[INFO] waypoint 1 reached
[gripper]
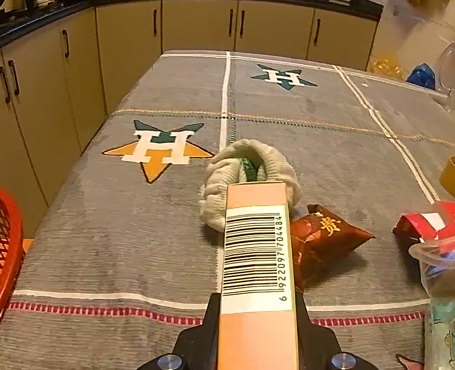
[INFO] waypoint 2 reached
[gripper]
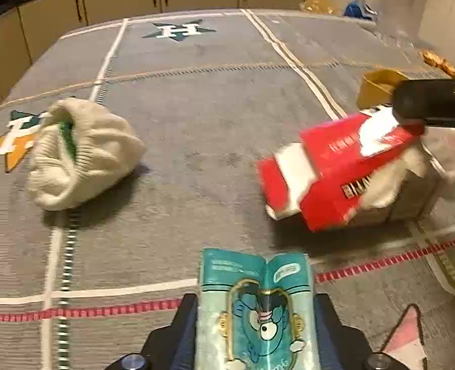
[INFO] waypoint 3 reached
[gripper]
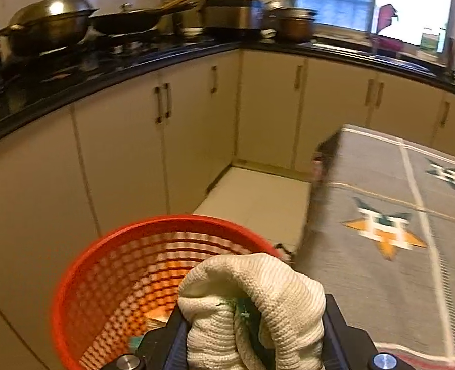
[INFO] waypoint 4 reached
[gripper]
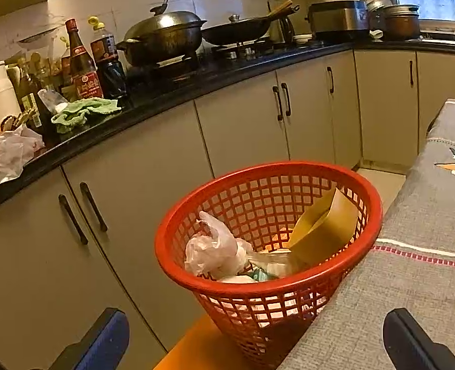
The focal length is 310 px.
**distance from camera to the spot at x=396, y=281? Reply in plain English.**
Depth: 0.172 m.

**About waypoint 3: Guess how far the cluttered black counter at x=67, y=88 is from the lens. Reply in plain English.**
About 0.634 m.

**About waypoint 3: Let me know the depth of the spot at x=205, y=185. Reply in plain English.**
Roughly 1.594 m from the viewpoint.

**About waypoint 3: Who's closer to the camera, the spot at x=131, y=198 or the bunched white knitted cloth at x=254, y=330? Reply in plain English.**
The bunched white knitted cloth at x=254, y=330 is nearer the lens.

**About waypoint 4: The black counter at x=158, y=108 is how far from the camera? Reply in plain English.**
About 0.737 m from the camera.

